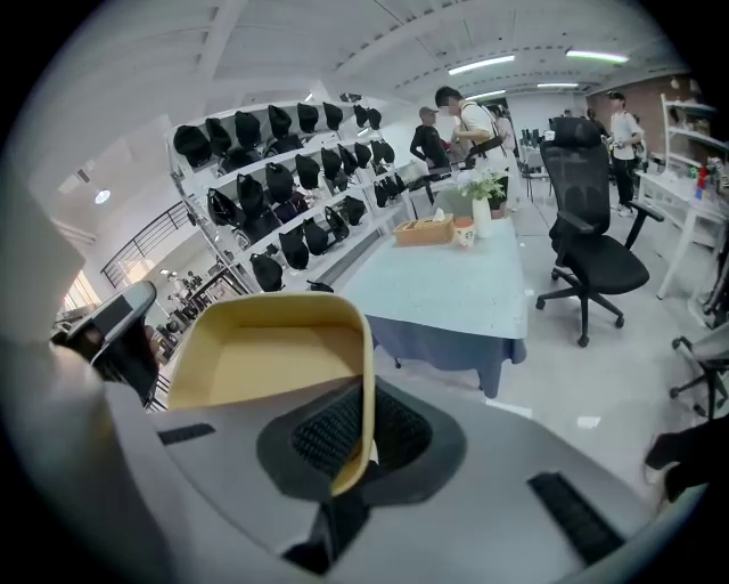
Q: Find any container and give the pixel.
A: <268, 359>
